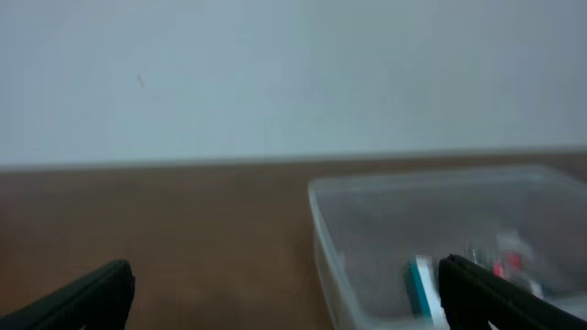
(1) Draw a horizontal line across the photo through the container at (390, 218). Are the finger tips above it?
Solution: no
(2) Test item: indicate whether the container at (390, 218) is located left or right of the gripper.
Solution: right
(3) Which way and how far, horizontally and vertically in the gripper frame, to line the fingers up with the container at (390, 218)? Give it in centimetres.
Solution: right by 11.8; down by 15.1
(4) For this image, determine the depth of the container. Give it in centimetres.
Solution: 37.1
